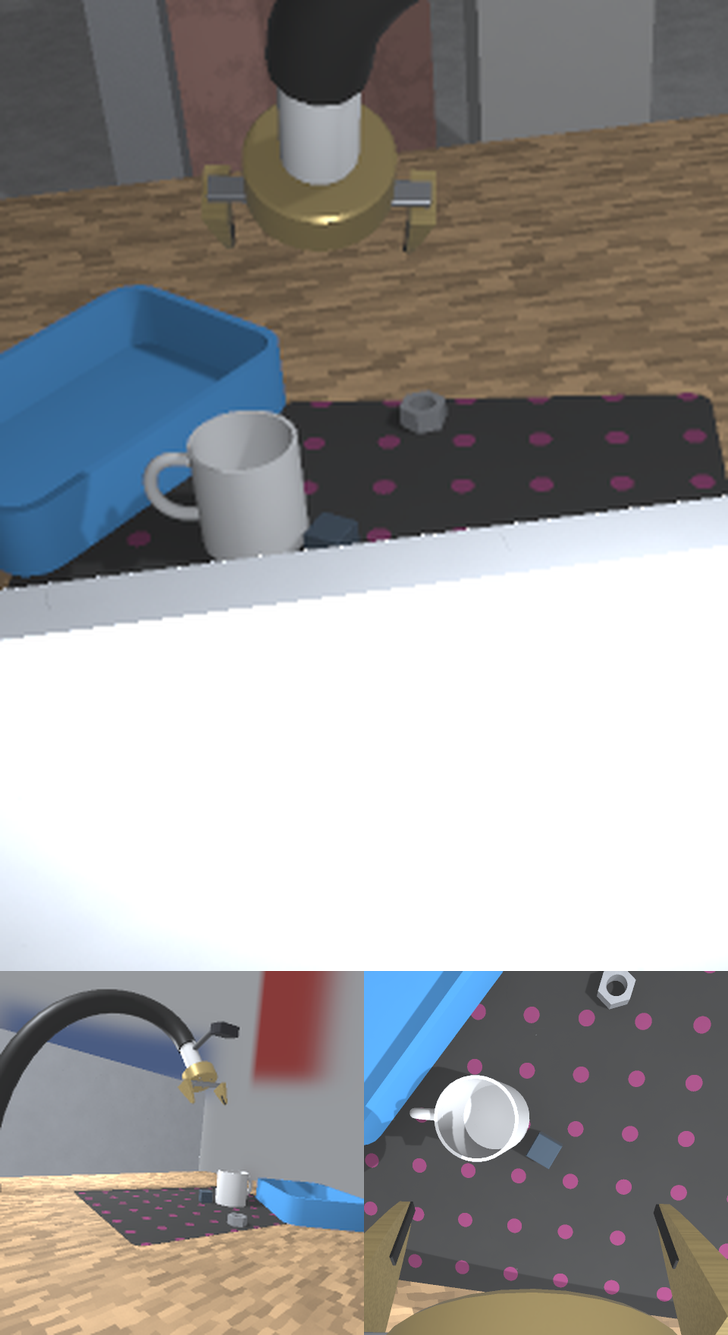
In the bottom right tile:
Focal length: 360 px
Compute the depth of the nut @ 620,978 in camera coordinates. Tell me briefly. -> Roughly 35.5 cm.
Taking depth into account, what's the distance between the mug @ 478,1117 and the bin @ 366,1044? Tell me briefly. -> Approximately 15.0 cm.
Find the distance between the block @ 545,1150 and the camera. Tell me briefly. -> Roughly 36.3 cm from the viewpoint.
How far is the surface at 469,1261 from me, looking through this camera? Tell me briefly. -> Estimated at 41.3 cm.
